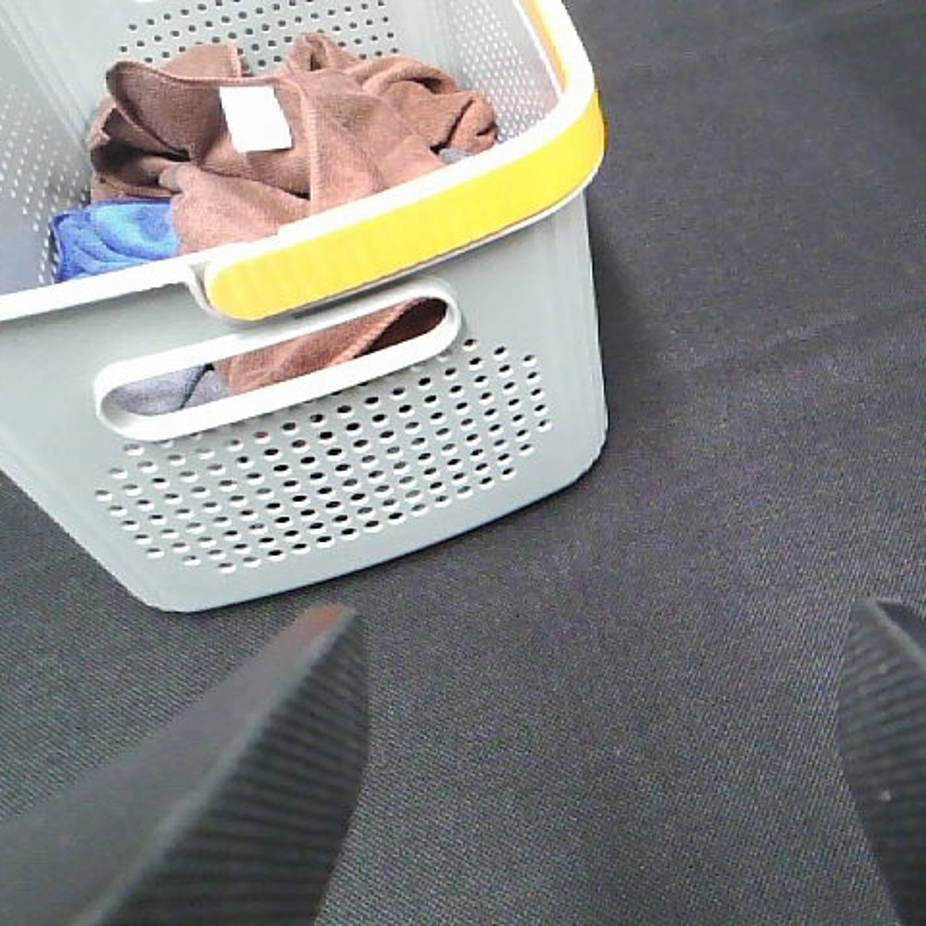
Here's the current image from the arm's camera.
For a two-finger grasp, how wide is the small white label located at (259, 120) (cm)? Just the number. 2.7
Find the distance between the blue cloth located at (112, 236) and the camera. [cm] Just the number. 48.1
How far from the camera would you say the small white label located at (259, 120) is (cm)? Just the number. 46.8
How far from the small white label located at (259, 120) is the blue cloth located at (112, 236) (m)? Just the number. 0.096
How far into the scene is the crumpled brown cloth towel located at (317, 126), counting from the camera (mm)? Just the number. 464
